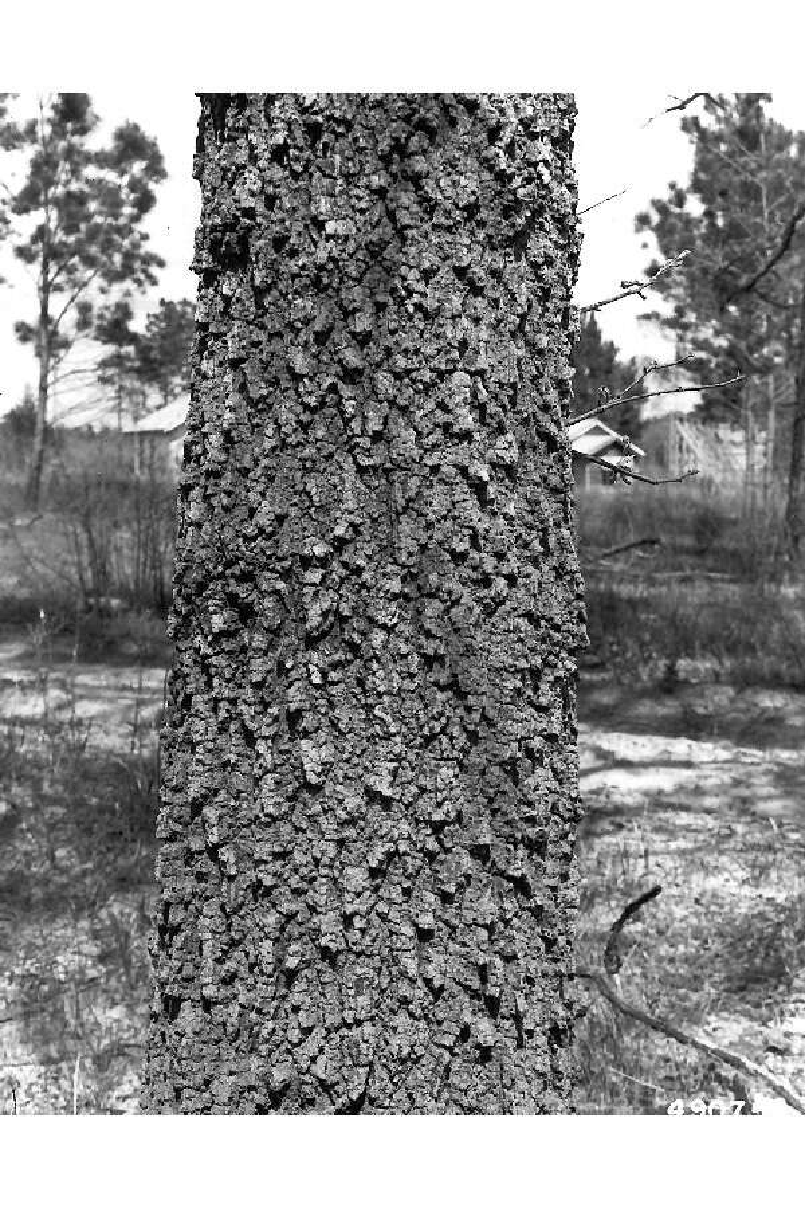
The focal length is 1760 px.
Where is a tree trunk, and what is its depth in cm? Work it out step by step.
Location: (377, 618)
Endpoints: (353, 1109), (393, 102)
Apparent size = √((393 − 353)² + (1109 − 102)²) = 1008 px
Real size ≈ 97.7 cm
Depth = focal length × real size / apparent size = 1760 × 97.7 / 1008 = 170.6 cm
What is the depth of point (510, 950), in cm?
173.0
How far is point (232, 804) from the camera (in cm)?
170.8
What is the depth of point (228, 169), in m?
1.71
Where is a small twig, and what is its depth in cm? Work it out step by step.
Location: (655, 393)
Endpoints: (573, 416), (743, 373)
Apparent size = √((743 − 573)² + (416 − 373)²) = 175 px
Real size ≈ 21.4 cm
Depth = focal length × real size / apparent size = 1760 × 21.4 / 175 = 215.2 cm
